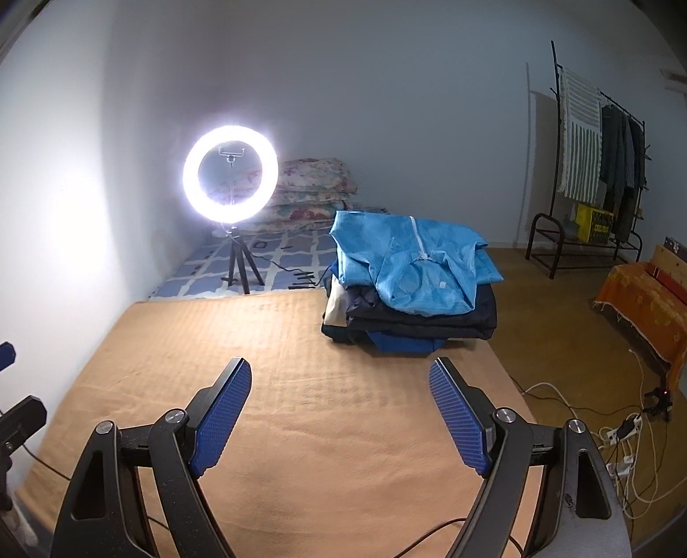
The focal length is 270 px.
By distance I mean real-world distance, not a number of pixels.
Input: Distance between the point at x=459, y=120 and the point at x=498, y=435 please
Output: 1.8 m
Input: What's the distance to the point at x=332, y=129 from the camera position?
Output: 1.4 m
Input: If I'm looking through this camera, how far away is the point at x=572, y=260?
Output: 1.5 m
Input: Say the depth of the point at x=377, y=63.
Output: 1.2 m
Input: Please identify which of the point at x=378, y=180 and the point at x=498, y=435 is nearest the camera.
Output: the point at x=498, y=435
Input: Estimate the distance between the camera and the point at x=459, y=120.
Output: 1.4 m
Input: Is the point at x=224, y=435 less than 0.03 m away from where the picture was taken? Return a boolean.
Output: false
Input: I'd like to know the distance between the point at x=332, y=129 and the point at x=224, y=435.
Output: 1.6 m
